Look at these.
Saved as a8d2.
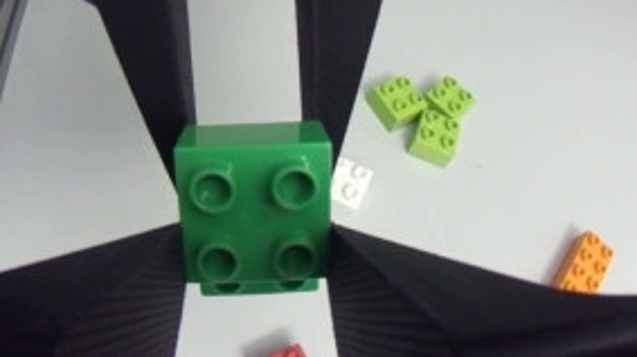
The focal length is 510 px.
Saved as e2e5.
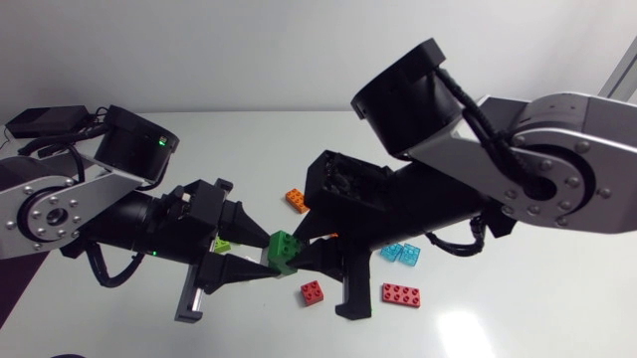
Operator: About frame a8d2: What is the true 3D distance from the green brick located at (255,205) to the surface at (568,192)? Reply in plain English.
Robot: Straight-line distance, the green brick located at (255,205) to the surface at (568,192): 35.6 centimetres.
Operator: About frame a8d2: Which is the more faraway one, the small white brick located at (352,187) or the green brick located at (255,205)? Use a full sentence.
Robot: Between the small white brick located at (352,187) and the green brick located at (255,205), the greater distance from the camera belongs to the small white brick.
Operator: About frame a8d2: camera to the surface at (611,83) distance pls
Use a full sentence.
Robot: Measured from the camera, the surface at (611,83) is 46.4 centimetres away.
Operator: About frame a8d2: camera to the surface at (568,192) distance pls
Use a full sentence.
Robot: Looking through the camera, the surface at (568,192) is about 39.0 centimetres away.
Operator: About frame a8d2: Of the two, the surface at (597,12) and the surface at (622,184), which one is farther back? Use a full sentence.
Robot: Of the surface at (597,12) and the surface at (622,184), the camera is farther from the surface at (597,12).
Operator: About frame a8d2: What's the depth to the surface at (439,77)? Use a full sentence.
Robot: Seen from the camera, the surface at (439,77) lies at a depth of 41.4 centimetres.
